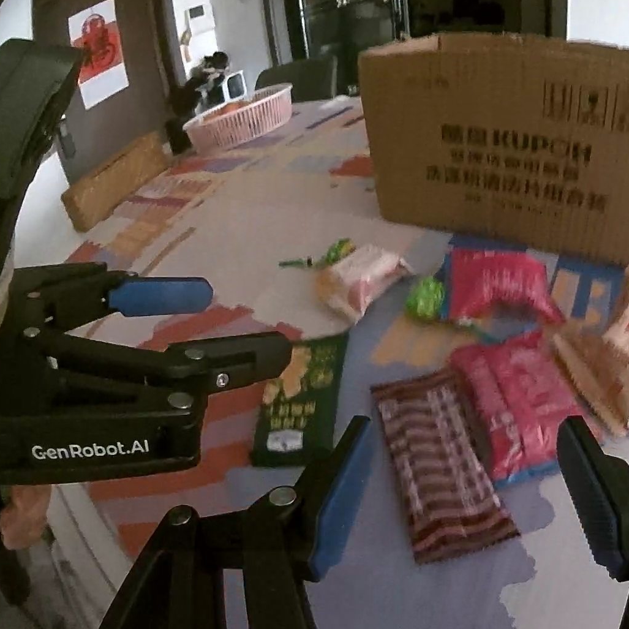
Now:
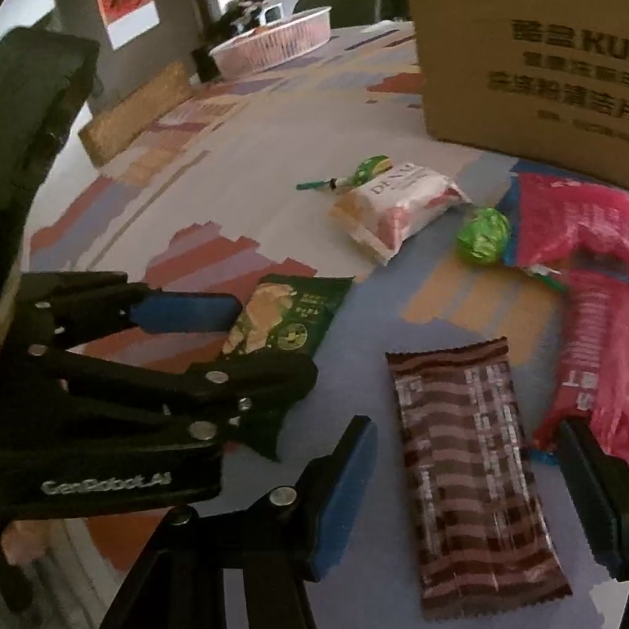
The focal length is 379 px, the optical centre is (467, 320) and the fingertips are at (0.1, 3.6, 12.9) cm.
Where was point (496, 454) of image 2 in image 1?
[454, 445]
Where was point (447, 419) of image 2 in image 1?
[417, 425]
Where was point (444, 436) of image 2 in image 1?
[417, 436]
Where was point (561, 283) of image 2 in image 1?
[480, 331]
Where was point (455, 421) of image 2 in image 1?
[423, 425]
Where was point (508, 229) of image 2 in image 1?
[443, 293]
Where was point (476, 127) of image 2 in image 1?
[419, 210]
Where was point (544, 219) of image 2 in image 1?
[468, 283]
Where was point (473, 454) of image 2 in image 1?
[438, 447]
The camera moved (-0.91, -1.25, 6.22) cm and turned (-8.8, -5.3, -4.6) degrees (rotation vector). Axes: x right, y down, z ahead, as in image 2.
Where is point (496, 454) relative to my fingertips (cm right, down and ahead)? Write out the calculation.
In image 1: (454, 445)
Lens distortion: small
Without the rotation = (454, 445) rotated by (8.8, 5.3, 4.6) degrees = (482, 383)
Shift in y = 383 - 454 = -71 px
Pixels from centre = 383 - 320 = 63 px
Depth = (focal length × move down - pixels from centre × move ahead) / shift = (379 × (-1.25) - 63 × 6.22) / (-71) = (-473.75 - 391.86) / (-71) = -865.61 / (-71) = 12.2 cm
Right of the camera ≈ 1.0 cm
Down from the camera ≈ 4.5 cm
From the fingertips = (right, down, depth) - fingertips = (1.0, 4.5, 12.2) - (0.1, 3.6, 12.9) = (0.9, 0.9, -0.7) cm
If I closed now, would that point be between the fingertips? yes
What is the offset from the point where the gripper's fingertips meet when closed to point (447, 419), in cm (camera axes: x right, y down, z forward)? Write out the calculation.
In image 1: (417, 425)
Lens distortion: small
Without the rotation = (417, 425) rotated by (8.8, 5.3, 4.6) degrees = (448, 361)
Shift in y = 361 - 419 = -58 px
Pixels from centre = 361 - 320 = 41 px
Depth = (focal length × move down - pixels from centre × move ahead) / shift = (379 × (-1.25) - 41 × 6.22) / (-58) = (-473.75 - 255.02) / (-58) = -728.77 / (-58) = 12.6 cm
Right of the camera = (x - centre x) × depth / focal length = (447 - 467) × 12.6 / 379 = -0.7 cm
Down from the camera = (y - centre y) × depth / focal length = (419 - 320) × 12.6 / 379 = 3.3 cm
From the fingertips = (right, down, depth) - fingertips = (-0.7, 3.3, 12.6) - (0.1, 3.6, 12.9) = (-0.8, -0.3, -0.3) cm
If I closed now, would that point be between the fingertips? yes
